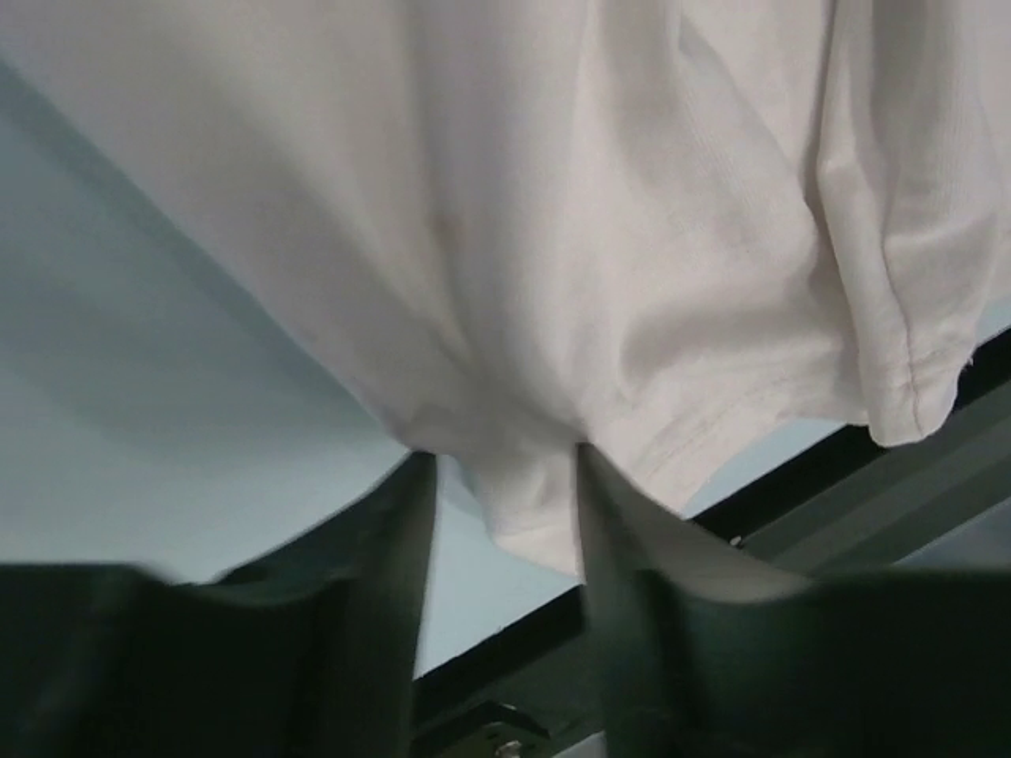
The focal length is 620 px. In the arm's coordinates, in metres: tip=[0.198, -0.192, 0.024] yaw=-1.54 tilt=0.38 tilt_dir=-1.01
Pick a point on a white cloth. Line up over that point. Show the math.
White cloth: at (657, 229)
Where the gripper would land: (496, 439)
Offset right in the picture ≈ 0.039 m
Offset up in the picture ≈ 0.048 m
Picture right, in the arm's axes = (cos(yaw), sin(yaw)) = (cos(-1.54), sin(-1.54)) = (0.031, -1.000)
Picture up, in the arm's axes = (-sin(yaw), cos(yaw)) = (1.000, 0.031)
Move = offset right × picture right + offset up × picture up = 0.039 × (0.031, -1.000) + 0.048 × (1.000, 0.031) = (0.049, -0.038) m
Goal = tip + move = (0.198, -0.192) + (0.049, -0.038) = (0.247, -0.230) m
Length of the move = √(0.049² + (-0.038)²) = 0.062 m
Lined up already (within 0.02 m)? 0.062 ≥ 0.02, so no
